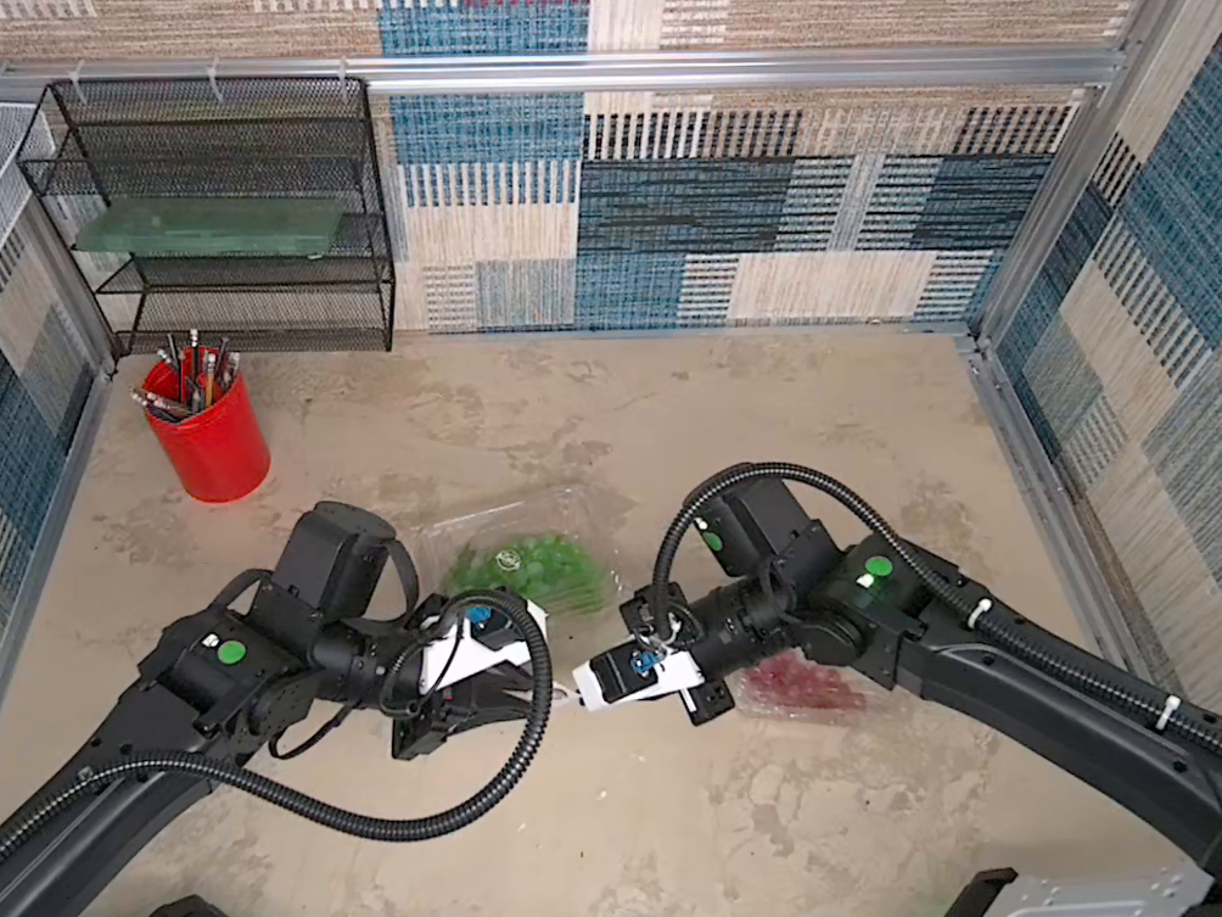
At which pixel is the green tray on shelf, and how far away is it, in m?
(146, 227), 1.000 m
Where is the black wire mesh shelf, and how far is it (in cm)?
(188, 206), 109.2 cm
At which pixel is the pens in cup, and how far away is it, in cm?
(191, 380), 101.1 cm
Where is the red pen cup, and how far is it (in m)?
(201, 412), 0.972 m
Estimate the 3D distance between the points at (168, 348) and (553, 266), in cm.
48.5
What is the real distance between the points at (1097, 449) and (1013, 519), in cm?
12.5
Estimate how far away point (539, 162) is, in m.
1.079
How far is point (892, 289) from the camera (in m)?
1.229
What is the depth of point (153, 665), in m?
0.524
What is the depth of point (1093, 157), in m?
1.038
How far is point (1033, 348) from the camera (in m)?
1.180
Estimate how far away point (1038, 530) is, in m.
1.047
